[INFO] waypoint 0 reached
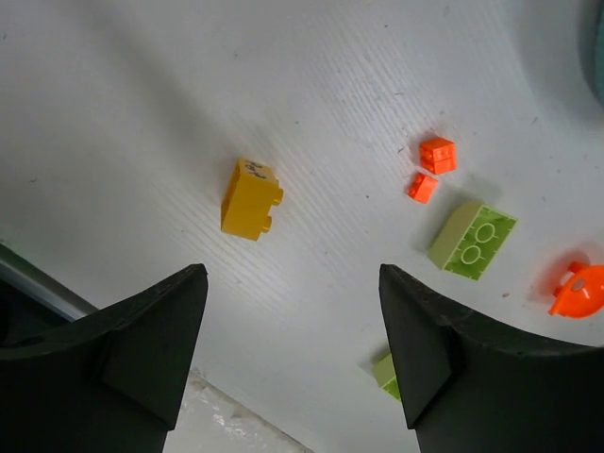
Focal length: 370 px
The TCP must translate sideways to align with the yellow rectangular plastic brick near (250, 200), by 2 centimeters left.
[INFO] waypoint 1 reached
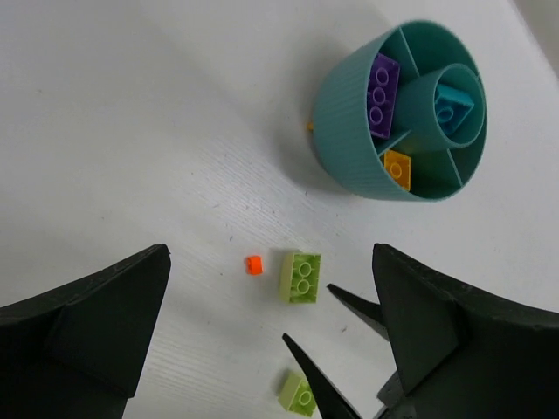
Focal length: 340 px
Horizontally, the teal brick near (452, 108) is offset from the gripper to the right.
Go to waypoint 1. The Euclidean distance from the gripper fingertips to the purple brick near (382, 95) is 19 centimeters.
